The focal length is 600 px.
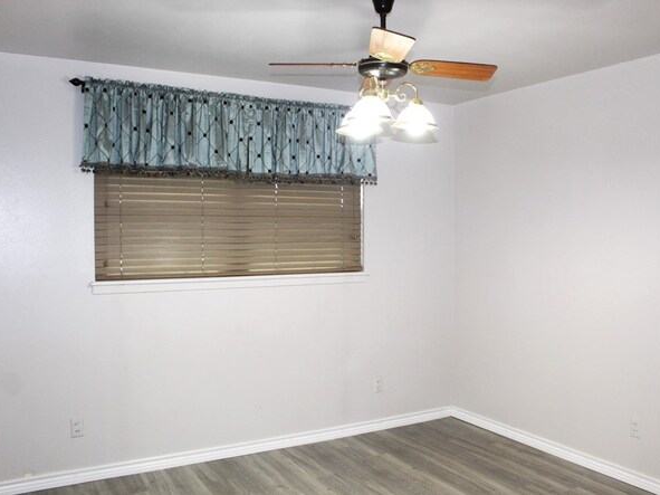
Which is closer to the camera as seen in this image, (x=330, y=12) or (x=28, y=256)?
(x=330, y=12)

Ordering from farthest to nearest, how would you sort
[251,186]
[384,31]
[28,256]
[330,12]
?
1. [251,186]
2. [28,256]
3. [330,12]
4. [384,31]

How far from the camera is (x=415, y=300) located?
4.86m

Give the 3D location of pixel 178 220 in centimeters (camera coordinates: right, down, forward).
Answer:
(-101, -18, 400)

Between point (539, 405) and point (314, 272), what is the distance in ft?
6.19

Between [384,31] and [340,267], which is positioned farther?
[340,267]

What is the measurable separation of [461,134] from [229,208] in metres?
2.05

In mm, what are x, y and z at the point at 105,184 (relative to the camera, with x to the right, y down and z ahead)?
(-1420, -396, 3802)

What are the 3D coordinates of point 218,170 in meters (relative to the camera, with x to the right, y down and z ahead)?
(-0.74, -0.51, 4.00)

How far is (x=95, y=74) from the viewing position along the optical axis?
3717mm

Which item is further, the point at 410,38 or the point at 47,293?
the point at 47,293

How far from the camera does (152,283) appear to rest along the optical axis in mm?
3890

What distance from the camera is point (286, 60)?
144 inches

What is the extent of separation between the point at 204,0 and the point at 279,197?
181cm

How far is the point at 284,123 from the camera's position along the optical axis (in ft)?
13.8

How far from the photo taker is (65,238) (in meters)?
3.67

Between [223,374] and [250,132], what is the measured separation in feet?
5.49

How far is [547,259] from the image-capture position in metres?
4.23

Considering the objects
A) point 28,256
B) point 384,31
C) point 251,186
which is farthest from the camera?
point 251,186

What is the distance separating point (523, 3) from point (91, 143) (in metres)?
2.54

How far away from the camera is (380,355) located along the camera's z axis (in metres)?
4.70

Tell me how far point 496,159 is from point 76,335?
3231 mm

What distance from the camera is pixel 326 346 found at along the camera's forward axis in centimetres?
449
